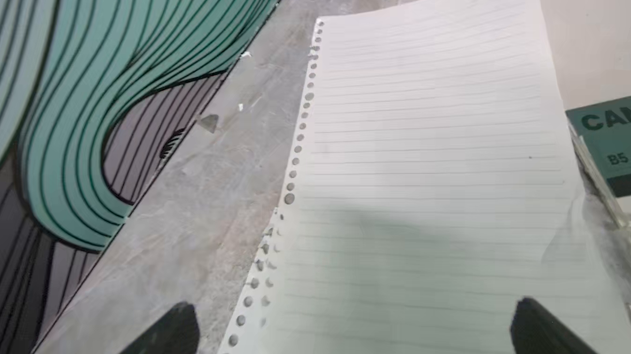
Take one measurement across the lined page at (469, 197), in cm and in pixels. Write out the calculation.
Physical size ≈ 18.5 cm
Edge pixels: (272, 240), (578, 174)
Size in pixels = √((578 - 272)² + (240 - 174)²) = 313 px
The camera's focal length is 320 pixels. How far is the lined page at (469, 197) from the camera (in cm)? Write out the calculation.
Distance = focal length × physical size / size in pixels = 320 × 18.5 / 313 = 18.9 cm
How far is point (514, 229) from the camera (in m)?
0.173
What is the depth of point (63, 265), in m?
0.257
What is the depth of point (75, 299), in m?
0.211
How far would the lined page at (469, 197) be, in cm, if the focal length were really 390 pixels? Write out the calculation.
Distance = focal length × physical size / size in pixels = 390 × 18.5 / 313 = 23.1 cm
